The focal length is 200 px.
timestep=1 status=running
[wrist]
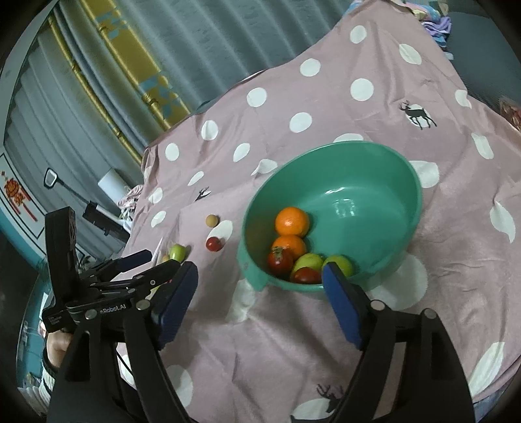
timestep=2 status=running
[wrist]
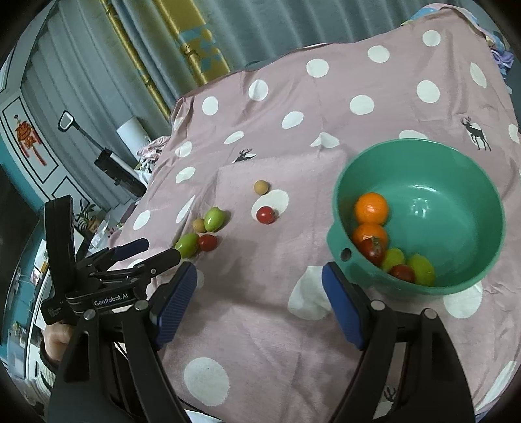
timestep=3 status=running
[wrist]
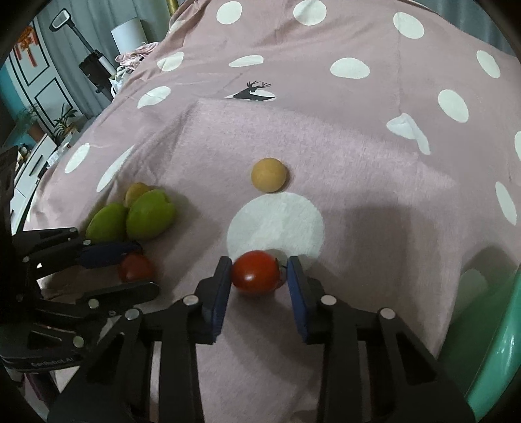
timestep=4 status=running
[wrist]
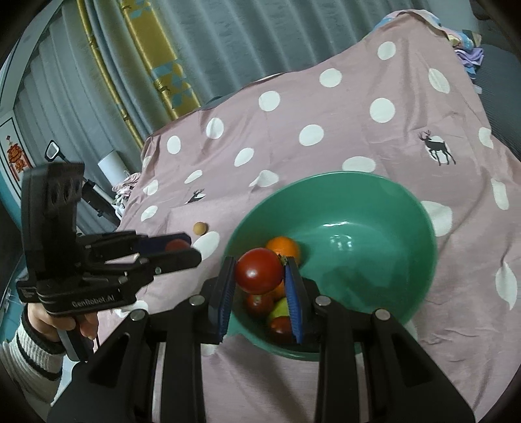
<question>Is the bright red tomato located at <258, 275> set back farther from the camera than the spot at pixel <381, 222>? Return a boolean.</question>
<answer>False</answer>
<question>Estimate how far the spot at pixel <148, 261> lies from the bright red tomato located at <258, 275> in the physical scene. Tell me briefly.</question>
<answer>Estimated: 8cm.</answer>
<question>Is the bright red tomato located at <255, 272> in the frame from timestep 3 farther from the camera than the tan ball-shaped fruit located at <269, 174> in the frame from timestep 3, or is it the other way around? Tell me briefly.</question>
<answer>The tan ball-shaped fruit is deeper.</answer>
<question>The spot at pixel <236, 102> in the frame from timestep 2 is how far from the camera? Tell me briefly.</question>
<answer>I'd estimate 59cm.</answer>
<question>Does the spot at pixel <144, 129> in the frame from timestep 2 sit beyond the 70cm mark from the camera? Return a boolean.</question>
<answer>True</answer>
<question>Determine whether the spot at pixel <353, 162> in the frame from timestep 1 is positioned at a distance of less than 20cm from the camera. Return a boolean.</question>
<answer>False</answer>
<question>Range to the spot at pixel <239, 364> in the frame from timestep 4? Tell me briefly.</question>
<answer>Its depth is about 14cm.</answer>
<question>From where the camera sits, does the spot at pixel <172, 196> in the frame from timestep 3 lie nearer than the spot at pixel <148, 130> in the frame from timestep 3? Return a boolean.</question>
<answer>True</answer>
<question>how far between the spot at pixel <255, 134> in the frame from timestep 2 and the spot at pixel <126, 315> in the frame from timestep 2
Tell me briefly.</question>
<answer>~58cm</answer>
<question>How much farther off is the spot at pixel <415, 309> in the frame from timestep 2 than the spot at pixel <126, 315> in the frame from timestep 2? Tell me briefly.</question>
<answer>It's 8cm farther away.</answer>
